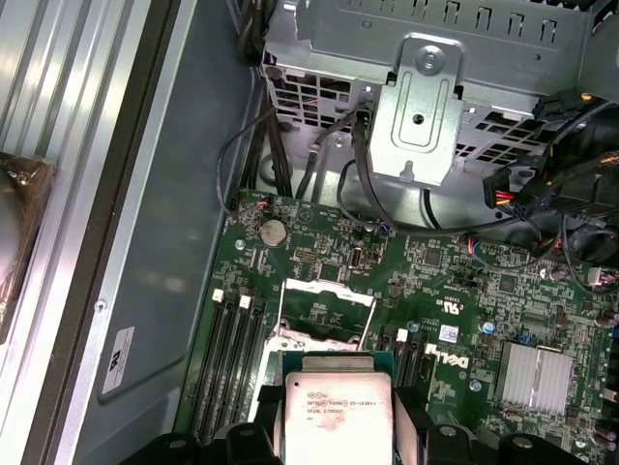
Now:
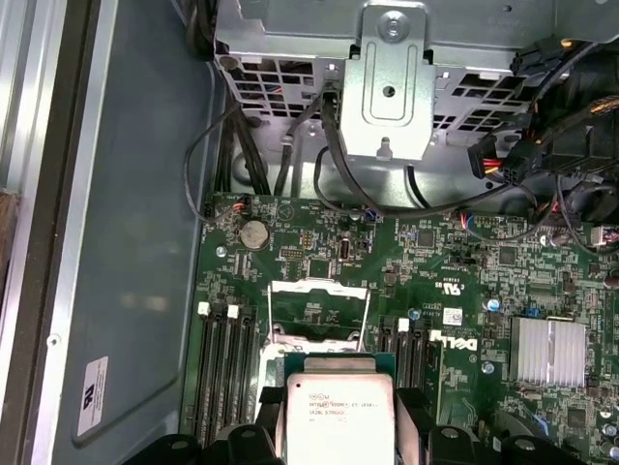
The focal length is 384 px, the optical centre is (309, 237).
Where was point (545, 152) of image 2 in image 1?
[554, 193]
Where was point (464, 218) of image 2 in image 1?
[471, 243]
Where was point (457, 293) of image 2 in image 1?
[456, 312]
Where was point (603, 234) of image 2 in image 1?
[599, 275]
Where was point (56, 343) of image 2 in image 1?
[102, 308]
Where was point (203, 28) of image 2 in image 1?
[254, 38]
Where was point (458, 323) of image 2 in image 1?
[453, 340]
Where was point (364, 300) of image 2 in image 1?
[369, 307]
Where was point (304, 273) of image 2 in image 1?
[314, 275]
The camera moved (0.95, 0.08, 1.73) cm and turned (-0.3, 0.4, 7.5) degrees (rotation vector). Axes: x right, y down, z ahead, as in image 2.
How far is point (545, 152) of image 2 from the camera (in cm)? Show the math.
In image 1: (554, 193)
Lens distortion: small
Corrected for the turn = (554, 193) rotated by (0.3, -0.4, -7.5) degrees = (543, 160)
Disparity in y = 160 − 152 = 8 px, too small to triangulate
Depth ≈ 20.2 cm
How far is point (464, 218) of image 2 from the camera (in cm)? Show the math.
In image 1: (471, 243)
Lens distortion: small
Corrected for the turn = (471, 243) rotated by (0.3, -0.4, -7.5) degrees = (467, 220)
Disparity in x = 467 − 464 = 3 px, too small to triangulate
Depth ≈ 25.6 cm
